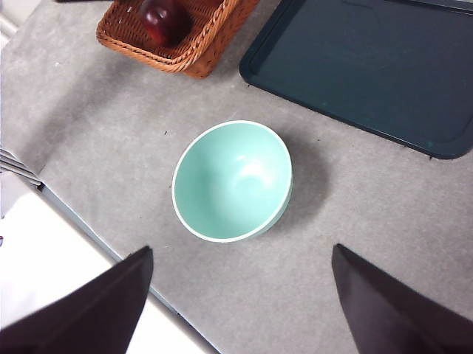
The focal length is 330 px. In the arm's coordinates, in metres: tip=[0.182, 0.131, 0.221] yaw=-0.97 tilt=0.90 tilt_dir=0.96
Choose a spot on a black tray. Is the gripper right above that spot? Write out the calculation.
Black tray: pixel (383, 66)
Going straight down, the gripper lands at: (333, 303)
Offset right in the image ≈ 0.076 m
Offset up in the image ≈ 0.228 m
Image right, in the arm's axes = (cos(yaw), sin(yaw)) = (cos(-0.97), sin(-0.97)) = (0.565, -0.825)
Image up, in the arm's axes = (-sin(yaw), cos(yaw)) = (0.825, 0.565)
Move = offset right × image right + offset up × image up = 0.076 × (0.565, -0.825) + 0.228 × (0.825, 0.565) = (0.231, 0.066) m
Target = tip + move = (0.182, 0.131) + (0.231, 0.066) = (0.413, 0.197) m
Distance to move = √(0.231² + 0.066²) = 0.240 m
Lined up (within 0.02 m)? 0.240 ≥ 0.02, so no
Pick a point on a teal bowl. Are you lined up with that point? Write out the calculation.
Teal bowl: pixel (232, 181)
Going straight down, the gripper lands at: (333, 303)
Offset right in the image ≈ -0.093 m
Offset up in the image ≈ 0.127 m
Image right, in the arm's axes = (cos(yaw), sin(yaw)) = (cos(-0.97), sin(-0.97)) = (0.565, -0.825)
Image up, in the arm's axes = (-sin(yaw), cos(yaw)) = (0.825, 0.565)
Move = offset right × image right + offset up × image up = -0.093 × (0.565, -0.825) + 0.127 × (0.825, 0.565) = (0.052, 0.148) m
Target = tip + move = (0.182, 0.131) + (0.052, 0.148) = (0.234, 0.279) m
Distance to move = √(0.052² + 0.148²) = 0.157 m
Lined up (within 0.02 m)? 0.157 ≥ 0.02, so no
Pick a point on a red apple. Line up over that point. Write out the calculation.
Red apple: pixel (166, 20)
Going straight down, the gripper lands at: (333, 303)
Offset right in the image ≈ -0.169 m
Offset up in the image ≈ 0.350 m
Image right, in the arm's axes = (cos(yaw), sin(yaw)) = (cos(-0.97), sin(-0.97)) = (0.565, -0.825)
Image up, in the arm's axes = (-sin(yaw), cos(yaw)) = (0.825, 0.565)
Move = offset right × image right + offset up × image up = -0.169 × (0.565, -0.825) + 0.350 × (0.825, 0.565) = (0.193, 0.337) m
Target = tip + move = (0.182, 0.131) + (0.193, 0.337) = (0.375, 0.468) m
Distance to move = √(0.193² + 0.337²) = 0.388 m
Already lined up (within 0.02 m)? 0.388 ≥ 0.02, so no
